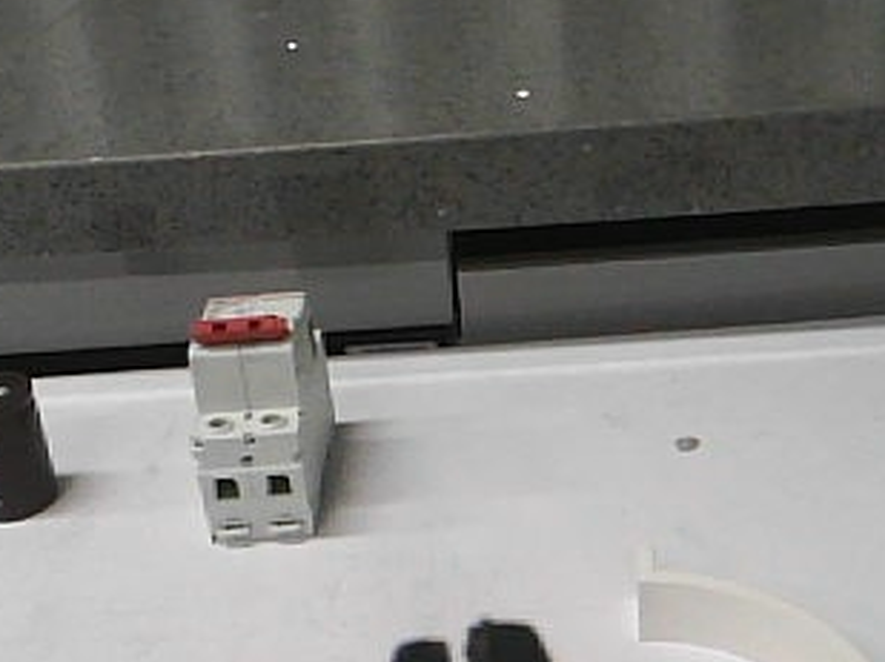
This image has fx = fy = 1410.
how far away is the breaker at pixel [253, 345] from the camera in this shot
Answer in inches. 18.2 inches.
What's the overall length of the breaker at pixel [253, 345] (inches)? 3.3 inches.
